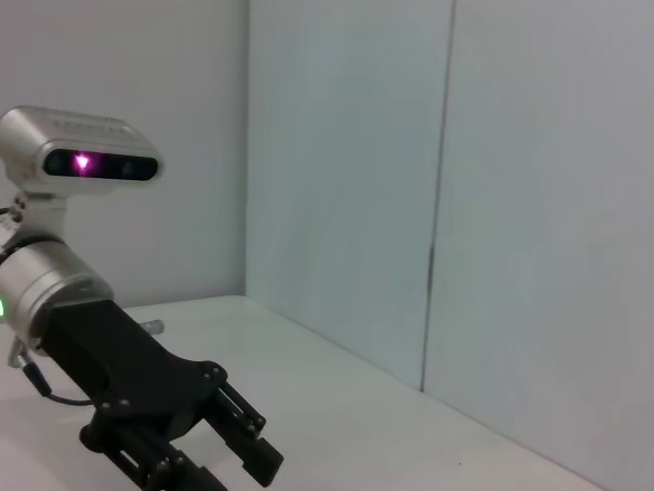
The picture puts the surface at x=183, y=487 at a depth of 32.8 cm.
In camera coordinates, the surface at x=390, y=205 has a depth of 70.6 cm.
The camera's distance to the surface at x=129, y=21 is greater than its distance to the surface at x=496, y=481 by 29.0 cm.
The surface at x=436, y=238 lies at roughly 65.4 cm from the camera.
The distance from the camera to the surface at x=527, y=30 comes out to 54.7 cm.
